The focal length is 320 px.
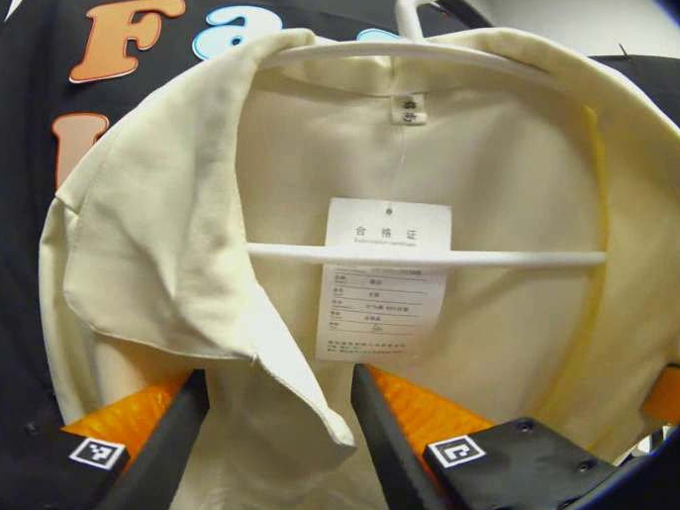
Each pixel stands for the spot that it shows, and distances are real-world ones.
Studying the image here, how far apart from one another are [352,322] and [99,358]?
113 mm

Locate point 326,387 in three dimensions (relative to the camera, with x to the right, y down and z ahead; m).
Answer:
(-0.004, 0.075, 0.145)

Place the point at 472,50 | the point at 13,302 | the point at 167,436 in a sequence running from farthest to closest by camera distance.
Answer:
the point at 13,302, the point at 472,50, the point at 167,436

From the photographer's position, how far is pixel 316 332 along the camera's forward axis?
13.9 cm

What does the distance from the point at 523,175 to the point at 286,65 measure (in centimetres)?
12.1

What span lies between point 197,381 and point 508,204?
0.533ft

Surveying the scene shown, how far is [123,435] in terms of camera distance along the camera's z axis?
0.228 feet

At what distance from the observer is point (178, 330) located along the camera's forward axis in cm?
9.5

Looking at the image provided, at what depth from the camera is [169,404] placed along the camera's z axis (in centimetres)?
9.7

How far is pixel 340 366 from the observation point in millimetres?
144

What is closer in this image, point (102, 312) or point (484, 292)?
point (102, 312)

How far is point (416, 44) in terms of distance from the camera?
10.3 centimetres

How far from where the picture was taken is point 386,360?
14.0cm

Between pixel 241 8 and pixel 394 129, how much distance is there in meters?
0.861

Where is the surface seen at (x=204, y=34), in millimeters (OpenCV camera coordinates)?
(-311, -633, 555)

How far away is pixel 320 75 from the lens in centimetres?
11.9

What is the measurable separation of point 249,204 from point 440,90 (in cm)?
10.6

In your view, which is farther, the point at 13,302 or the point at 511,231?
the point at 13,302

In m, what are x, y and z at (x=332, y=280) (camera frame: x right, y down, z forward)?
(-0.003, 0.012, 0.130)

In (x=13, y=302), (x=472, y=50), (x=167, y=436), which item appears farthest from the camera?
(x=13, y=302)

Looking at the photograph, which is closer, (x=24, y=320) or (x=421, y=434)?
(x=421, y=434)

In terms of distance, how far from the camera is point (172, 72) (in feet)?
1.799

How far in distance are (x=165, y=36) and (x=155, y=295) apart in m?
0.835
